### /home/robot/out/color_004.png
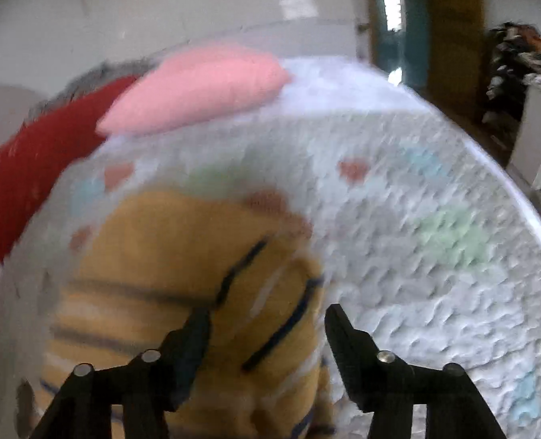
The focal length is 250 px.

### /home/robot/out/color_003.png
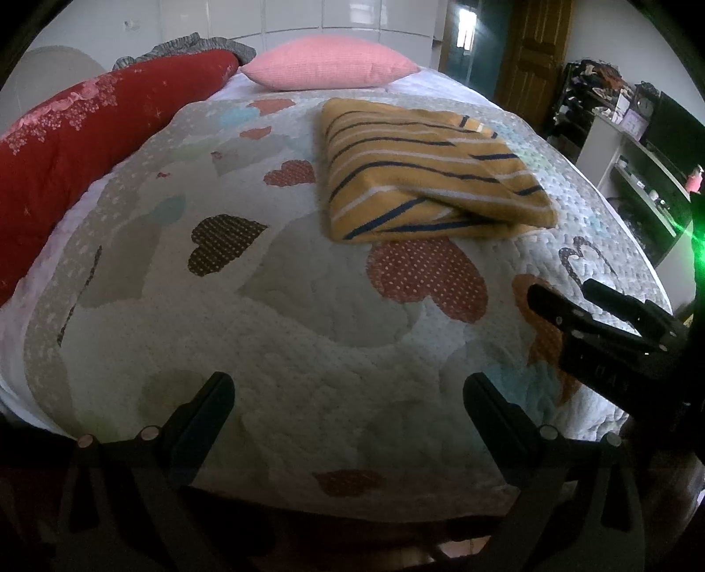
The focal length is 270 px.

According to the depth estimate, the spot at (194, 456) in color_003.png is 7 centimeters from the camera.
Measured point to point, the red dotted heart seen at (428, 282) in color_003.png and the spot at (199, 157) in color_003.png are 35 centimeters apart.
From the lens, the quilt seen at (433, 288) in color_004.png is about 16 centimeters away.
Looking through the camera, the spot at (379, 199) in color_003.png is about 18 centimeters away.
